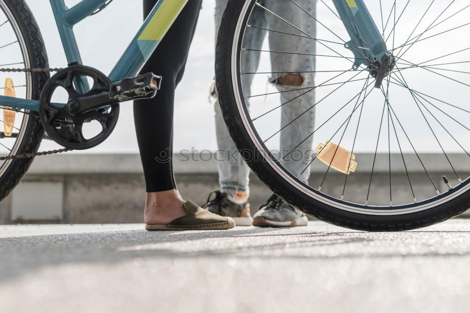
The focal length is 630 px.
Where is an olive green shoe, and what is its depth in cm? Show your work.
Pixel: (196, 220)
Endpoints: (145, 226), (232, 219)
Size in the image = √((232 − 145)² + (226 − 219)²) = 87 px
Actual size ≈ 21.7 cm
Depth = focal length × actual size / size in the image = 630 × 21.7 / 87 = 157.1 cm
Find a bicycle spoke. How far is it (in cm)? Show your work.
Pixel: (301, 53)
Endpoints: (242, 48), (366, 59)
Size in the image = √((366 − 242)² + (59 − 48)²) = 124 px
Actual size ≈ 30.4 cm
Depth = focal length × actual size / size in the image = 630 × 30.4 / 124 = 154.5 cm
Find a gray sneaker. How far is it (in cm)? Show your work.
Pixel: (278, 215)
Endpoints: (256, 213), (306, 217)
Size in the image = √((306 − 256)² + (217 − 213)²) = 50 px
Actual size ≈ 13.8 cm
Depth = focal length × actual size / size in the image = 630 × 13.8 / 50 = 173.9 cm
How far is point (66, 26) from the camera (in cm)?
150.1
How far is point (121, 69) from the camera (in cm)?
146.8
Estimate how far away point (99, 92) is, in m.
1.468
